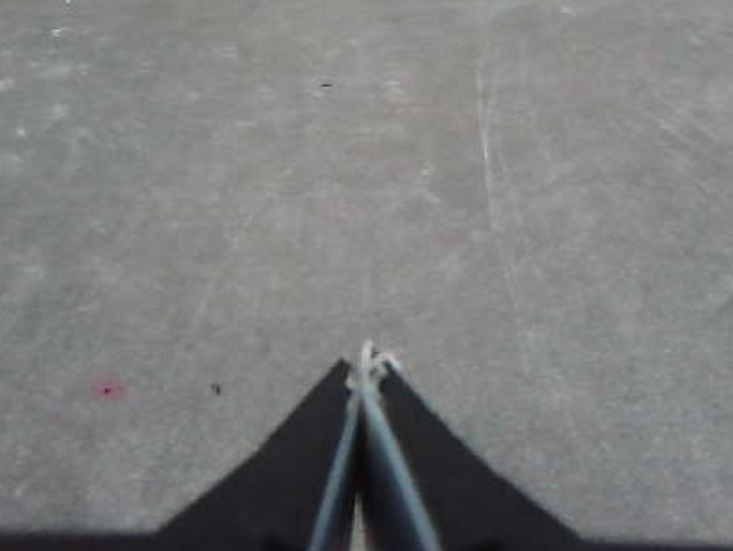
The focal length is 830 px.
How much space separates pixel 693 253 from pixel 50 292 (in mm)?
274

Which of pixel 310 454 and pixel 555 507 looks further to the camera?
pixel 555 507

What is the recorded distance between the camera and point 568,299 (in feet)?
1.121

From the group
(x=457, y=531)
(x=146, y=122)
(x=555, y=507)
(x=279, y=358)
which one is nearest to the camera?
(x=457, y=531)

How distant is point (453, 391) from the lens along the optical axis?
0.299 metres

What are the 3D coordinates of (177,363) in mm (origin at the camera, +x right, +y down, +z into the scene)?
(-68, 32, 305)

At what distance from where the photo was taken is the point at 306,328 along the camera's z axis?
1.056ft

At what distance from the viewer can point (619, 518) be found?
0.852 ft

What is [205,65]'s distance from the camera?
51.3 cm

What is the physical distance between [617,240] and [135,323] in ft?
0.696

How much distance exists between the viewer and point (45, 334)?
31.4 cm

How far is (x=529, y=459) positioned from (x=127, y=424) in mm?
133

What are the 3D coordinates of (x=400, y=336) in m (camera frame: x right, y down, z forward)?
(0.013, 0.023, 0.321)

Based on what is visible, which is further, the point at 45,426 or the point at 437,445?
the point at 45,426

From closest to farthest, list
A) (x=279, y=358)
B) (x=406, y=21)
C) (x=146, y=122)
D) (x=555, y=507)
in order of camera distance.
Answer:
(x=555, y=507) → (x=279, y=358) → (x=146, y=122) → (x=406, y=21)

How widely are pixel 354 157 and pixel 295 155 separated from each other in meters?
0.031

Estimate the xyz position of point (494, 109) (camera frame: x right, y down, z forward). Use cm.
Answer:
(7.4, -9.6, 47.6)

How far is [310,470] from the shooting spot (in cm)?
9.3

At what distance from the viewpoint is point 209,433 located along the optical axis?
279 mm

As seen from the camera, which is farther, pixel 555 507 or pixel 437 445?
pixel 555 507

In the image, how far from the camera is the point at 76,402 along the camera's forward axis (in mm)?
288

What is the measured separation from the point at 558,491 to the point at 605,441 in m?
0.028

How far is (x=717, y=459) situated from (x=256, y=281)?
18.3 centimetres
